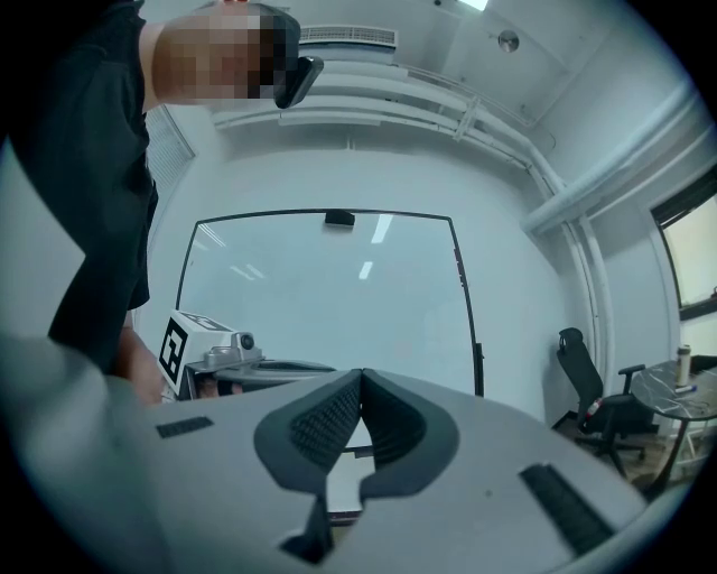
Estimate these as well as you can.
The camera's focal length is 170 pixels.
Question: What depth would a depth sensor at the camera report for the whiteboard at pixel (324, 303) in centimeters? Reply in plain English. It may not be in the frame, in which case answer "unknown".
Answer: Close to 56.4 centimeters.

